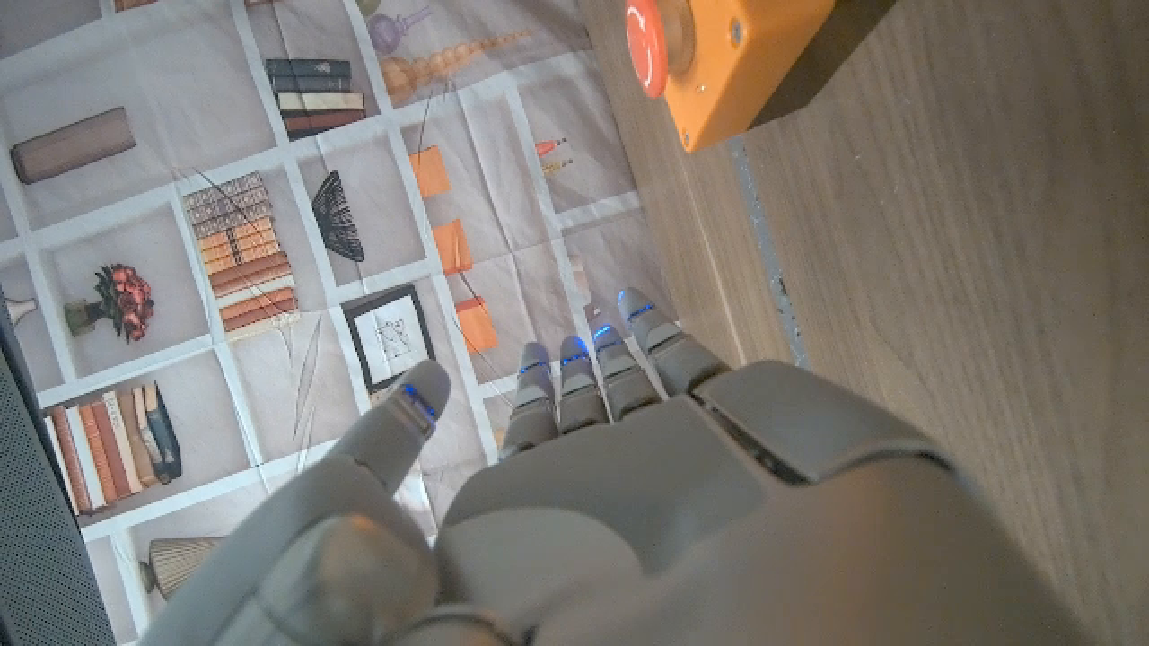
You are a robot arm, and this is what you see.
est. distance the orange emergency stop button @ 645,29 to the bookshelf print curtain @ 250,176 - 57.3 centimetres
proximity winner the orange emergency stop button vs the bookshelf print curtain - the orange emergency stop button
